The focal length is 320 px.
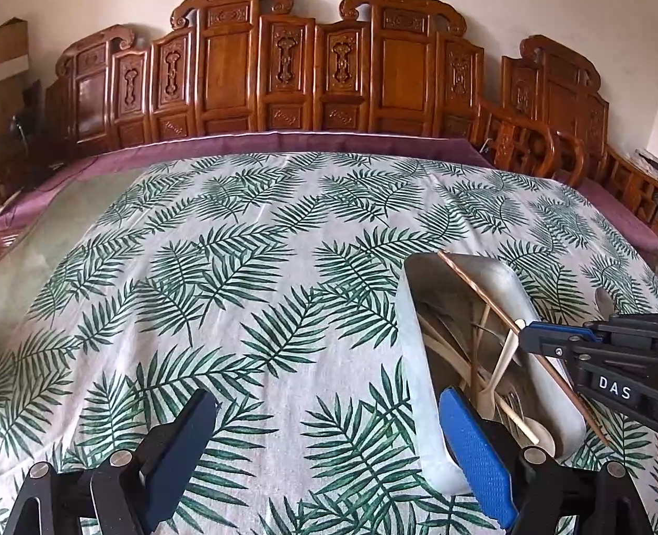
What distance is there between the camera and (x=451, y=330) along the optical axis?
0.29 meters

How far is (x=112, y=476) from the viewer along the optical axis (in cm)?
5.7

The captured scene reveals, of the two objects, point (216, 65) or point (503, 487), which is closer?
point (503, 487)

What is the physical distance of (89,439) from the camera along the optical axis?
18.5cm

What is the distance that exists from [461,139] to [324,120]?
0.57 m

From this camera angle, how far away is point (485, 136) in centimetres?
111.9

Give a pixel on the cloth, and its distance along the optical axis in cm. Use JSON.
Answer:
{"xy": [245, 284], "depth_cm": 33.7}

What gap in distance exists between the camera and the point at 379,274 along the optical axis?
0.36 metres

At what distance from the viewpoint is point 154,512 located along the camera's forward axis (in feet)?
0.19

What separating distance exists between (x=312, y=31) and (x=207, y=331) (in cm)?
126.7

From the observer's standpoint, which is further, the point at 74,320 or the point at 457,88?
the point at 457,88

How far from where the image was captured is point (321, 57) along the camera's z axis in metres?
1.09

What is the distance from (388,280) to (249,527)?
276 mm

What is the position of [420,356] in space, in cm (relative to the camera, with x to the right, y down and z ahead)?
(6.6, 6.2, 21.7)

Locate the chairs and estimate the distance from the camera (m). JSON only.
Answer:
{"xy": [308, 70], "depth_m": 1.112}

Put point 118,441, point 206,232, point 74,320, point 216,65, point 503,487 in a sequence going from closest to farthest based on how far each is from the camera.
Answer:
point 503,487 → point 118,441 → point 74,320 → point 206,232 → point 216,65

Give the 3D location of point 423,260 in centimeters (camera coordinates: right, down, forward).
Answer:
(9.2, -0.8, 30.4)

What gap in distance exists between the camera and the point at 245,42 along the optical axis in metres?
1.05

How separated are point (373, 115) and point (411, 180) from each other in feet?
2.53
